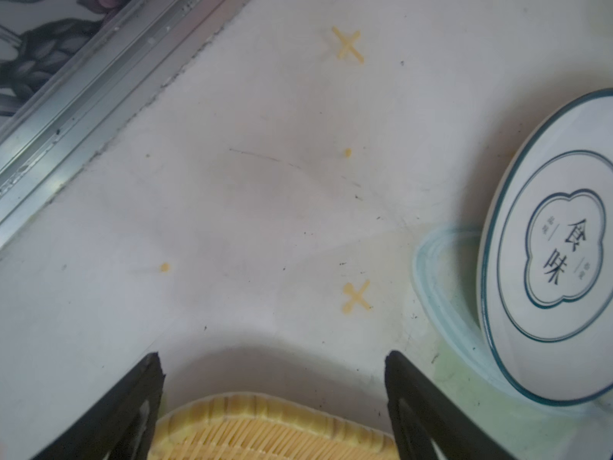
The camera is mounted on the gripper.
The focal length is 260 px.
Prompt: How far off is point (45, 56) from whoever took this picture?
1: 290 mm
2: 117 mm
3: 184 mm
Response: 2

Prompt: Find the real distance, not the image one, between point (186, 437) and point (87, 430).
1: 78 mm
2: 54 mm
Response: 1

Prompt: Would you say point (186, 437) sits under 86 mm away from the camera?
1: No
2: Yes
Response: 1

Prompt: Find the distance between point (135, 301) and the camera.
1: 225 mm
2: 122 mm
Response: 2

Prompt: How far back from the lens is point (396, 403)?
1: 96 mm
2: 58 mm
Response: 1

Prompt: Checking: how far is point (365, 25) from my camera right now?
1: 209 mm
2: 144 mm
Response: 2

